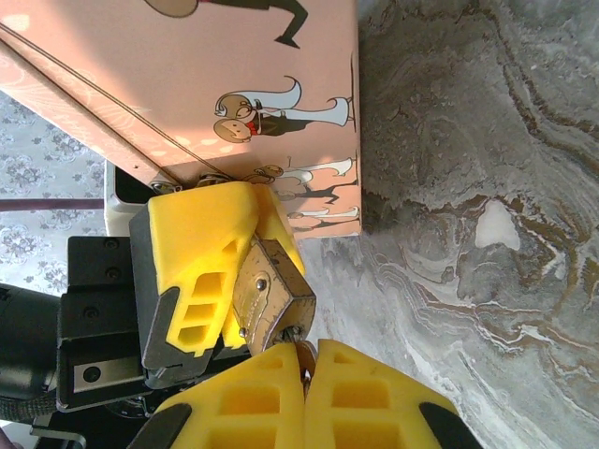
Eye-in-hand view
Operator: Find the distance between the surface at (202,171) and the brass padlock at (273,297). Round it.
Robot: Around 6 centimeters.
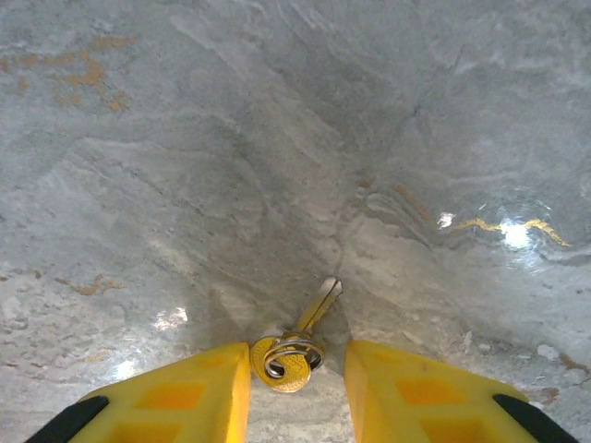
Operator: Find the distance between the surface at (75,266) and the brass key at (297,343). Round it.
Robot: Around 6 centimeters.
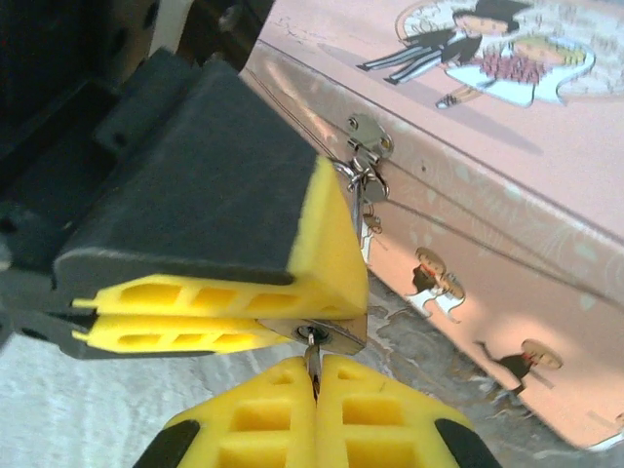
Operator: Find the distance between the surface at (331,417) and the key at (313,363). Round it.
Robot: Around 2 centimeters.
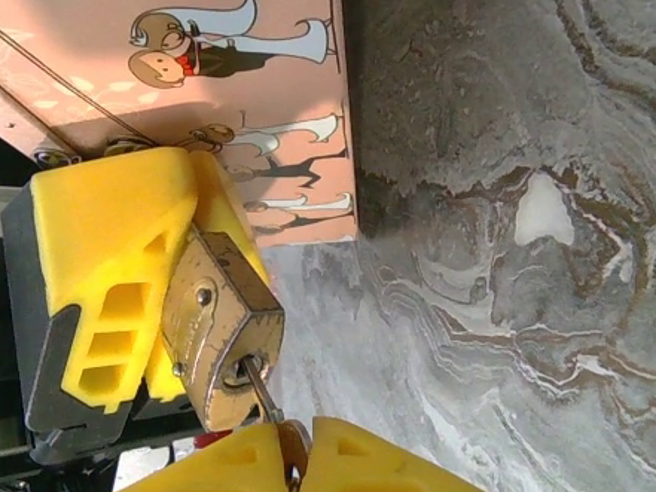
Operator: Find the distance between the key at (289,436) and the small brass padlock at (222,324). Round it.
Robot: Around 2 centimeters.
